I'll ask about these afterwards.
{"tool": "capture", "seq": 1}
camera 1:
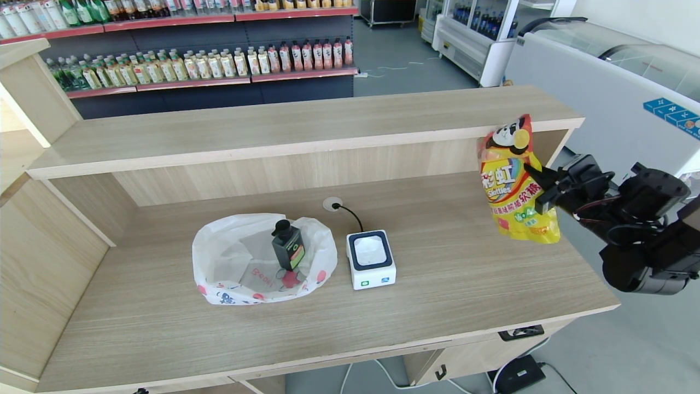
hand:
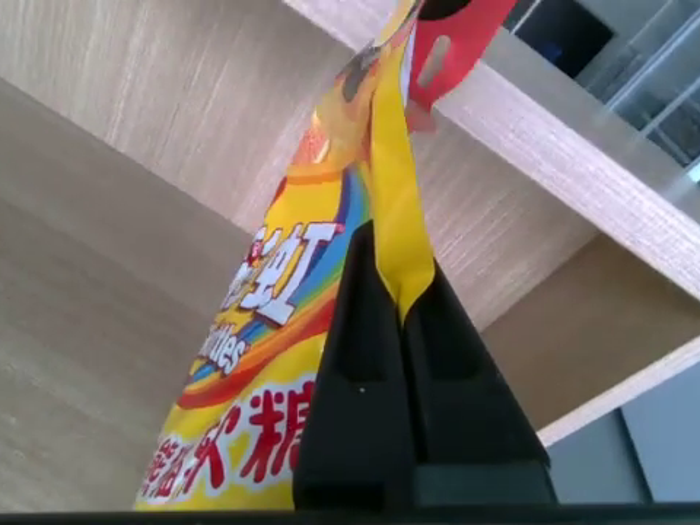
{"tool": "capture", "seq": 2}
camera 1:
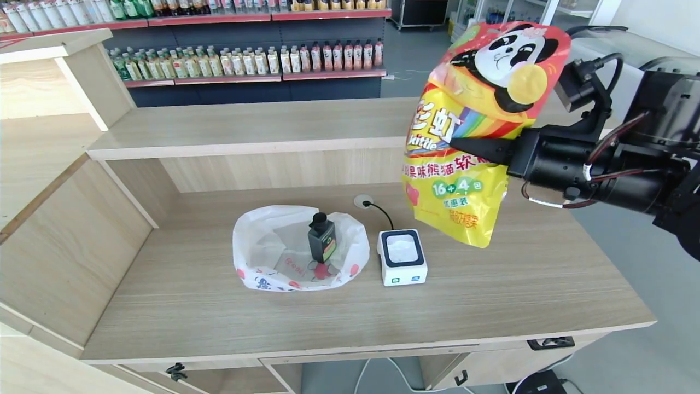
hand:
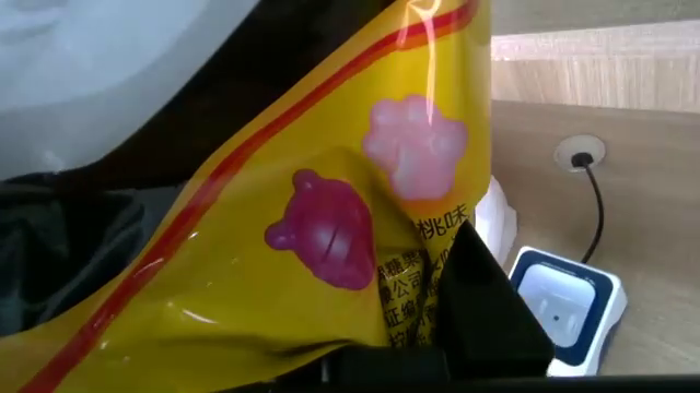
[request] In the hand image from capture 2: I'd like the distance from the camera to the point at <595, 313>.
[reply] The point at <595, 313> lies at roughly 33.1 centimeters from the camera.
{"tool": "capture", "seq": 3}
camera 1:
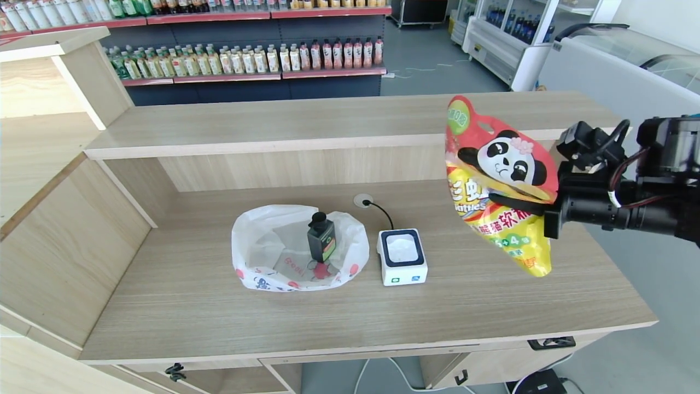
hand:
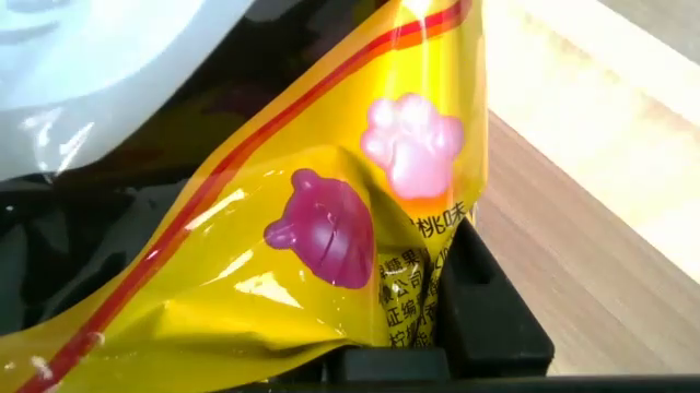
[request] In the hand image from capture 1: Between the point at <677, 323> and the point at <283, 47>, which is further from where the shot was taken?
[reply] Comparing how far the point at <283, 47> and the point at <677, 323> are from the camera, the farther is the point at <283, 47>.
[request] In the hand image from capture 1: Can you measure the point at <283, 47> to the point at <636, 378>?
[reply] Between the point at <283, 47> and the point at <636, 378>, the distance is 33.3 centimeters.
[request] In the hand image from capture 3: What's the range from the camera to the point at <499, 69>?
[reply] From the lens, the point at <499, 69> is about 45.0 centimeters away.
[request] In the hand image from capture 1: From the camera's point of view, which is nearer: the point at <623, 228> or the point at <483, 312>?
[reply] The nearer to the camera, of the point at <623, 228> and the point at <483, 312>, is the point at <623, 228>.
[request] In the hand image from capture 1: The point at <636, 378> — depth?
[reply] The point at <636, 378> lies at roughly 28.3 centimeters from the camera.
